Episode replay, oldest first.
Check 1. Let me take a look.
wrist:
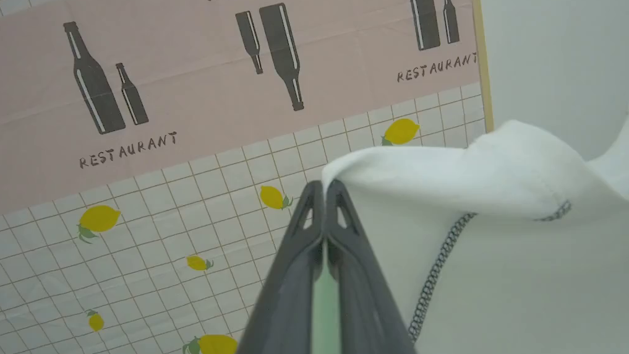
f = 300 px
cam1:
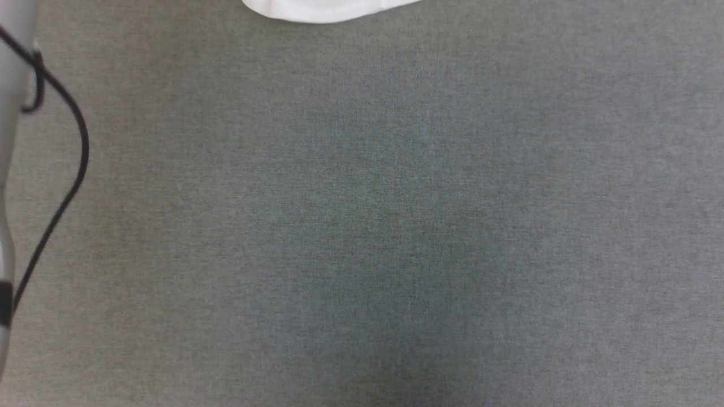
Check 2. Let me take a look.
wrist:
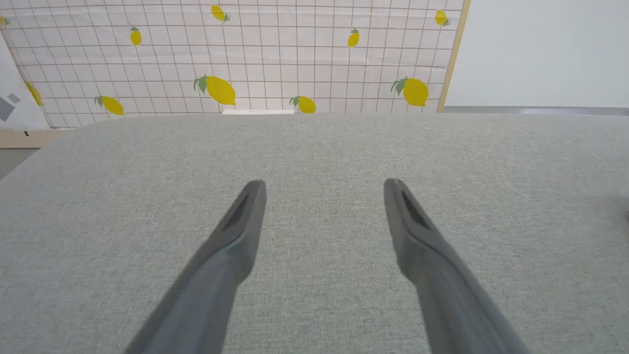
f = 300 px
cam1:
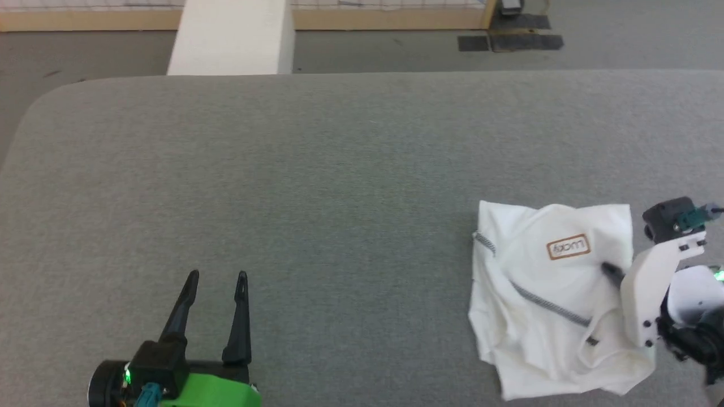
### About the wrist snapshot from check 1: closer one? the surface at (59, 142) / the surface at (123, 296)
Looks like the surface at (59, 142).

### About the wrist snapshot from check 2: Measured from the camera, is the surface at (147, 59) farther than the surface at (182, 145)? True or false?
true

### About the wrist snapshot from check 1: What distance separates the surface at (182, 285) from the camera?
The camera is 24.1 inches from the surface at (182, 285).

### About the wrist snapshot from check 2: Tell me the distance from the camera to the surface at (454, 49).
That's 33.8 inches.

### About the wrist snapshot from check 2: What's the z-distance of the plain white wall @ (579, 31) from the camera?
About 39.1 inches from the camera.

